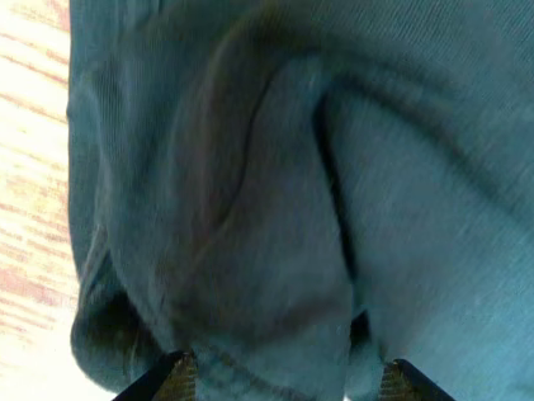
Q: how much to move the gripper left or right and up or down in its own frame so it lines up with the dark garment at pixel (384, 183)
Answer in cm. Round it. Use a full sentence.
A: The sideways and vertical offset from the gripper's axis to the dark garment at pixel (384, 183) is 3 cm right and 3 cm up.
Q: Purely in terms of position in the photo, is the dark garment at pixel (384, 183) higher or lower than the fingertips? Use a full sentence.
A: In the photo, the dark garment at pixel (384, 183) appears higher than the fingertips.
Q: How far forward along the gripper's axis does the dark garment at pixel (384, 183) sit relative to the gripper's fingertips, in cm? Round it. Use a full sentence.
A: Depth-wise, along the approach, the dark garment at pixel (384, 183) lies in front of the fingers by 4 cm.
